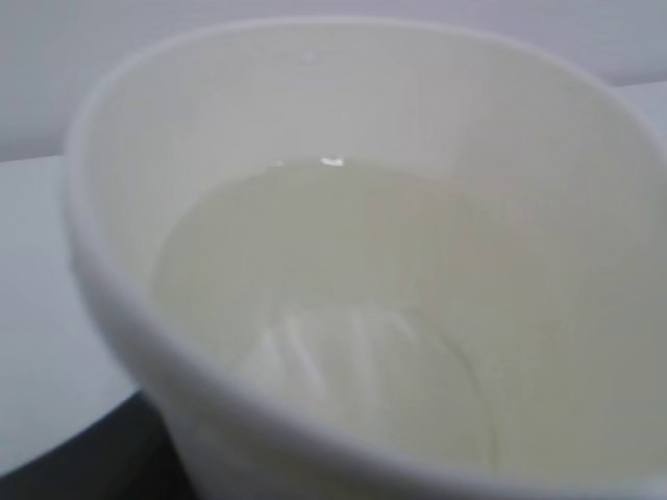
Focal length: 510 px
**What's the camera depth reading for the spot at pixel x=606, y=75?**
49.6cm

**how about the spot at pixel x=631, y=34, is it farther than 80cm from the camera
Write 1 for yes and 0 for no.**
0

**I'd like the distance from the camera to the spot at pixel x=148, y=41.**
33.0cm

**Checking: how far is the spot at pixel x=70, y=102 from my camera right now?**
33.8cm

